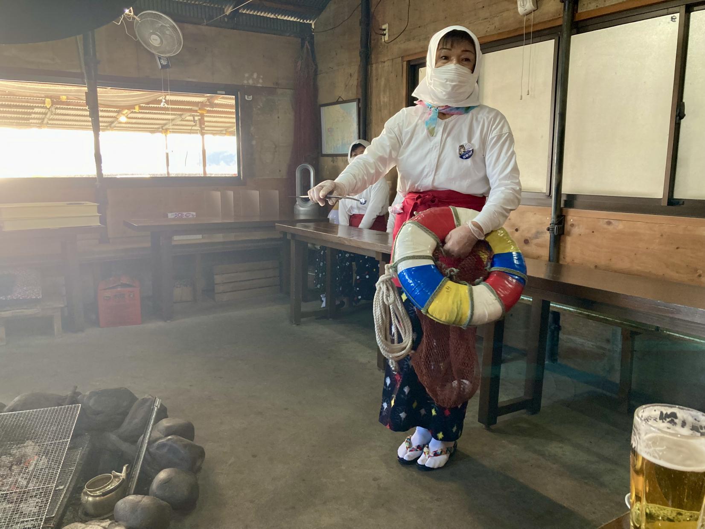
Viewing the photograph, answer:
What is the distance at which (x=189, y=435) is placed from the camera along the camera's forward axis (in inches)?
91.8

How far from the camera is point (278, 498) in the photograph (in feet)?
6.74

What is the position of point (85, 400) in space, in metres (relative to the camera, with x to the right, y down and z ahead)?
(-1.22, 0.62, 2.34)

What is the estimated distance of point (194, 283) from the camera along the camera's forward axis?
5363mm

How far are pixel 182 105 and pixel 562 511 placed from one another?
18.0ft

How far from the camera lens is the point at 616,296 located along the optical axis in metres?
2.03

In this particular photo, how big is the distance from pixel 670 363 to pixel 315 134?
4408 millimetres

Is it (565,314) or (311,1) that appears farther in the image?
(311,1)

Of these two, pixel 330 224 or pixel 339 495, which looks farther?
pixel 330 224

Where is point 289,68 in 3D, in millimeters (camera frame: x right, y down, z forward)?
(-745, -2340, 6098)

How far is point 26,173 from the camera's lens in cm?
497

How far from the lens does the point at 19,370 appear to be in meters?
3.45

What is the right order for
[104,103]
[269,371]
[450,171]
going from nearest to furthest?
[450,171] → [269,371] → [104,103]

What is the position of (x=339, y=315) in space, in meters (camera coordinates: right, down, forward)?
(-0.12, 0.48, 4.82)

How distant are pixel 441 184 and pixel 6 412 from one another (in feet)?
6.72

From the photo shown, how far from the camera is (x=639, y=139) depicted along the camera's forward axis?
310 centimetres

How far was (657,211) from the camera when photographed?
9.95 ft

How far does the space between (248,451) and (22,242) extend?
3670 millimetres

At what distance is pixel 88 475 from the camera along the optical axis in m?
2.07

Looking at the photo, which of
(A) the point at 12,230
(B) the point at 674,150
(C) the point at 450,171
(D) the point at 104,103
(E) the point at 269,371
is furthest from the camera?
(D) the point at 104,103

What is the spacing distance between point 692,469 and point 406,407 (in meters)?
1.69

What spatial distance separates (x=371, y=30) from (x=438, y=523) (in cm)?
463

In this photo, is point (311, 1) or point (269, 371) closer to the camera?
point (269, 371)
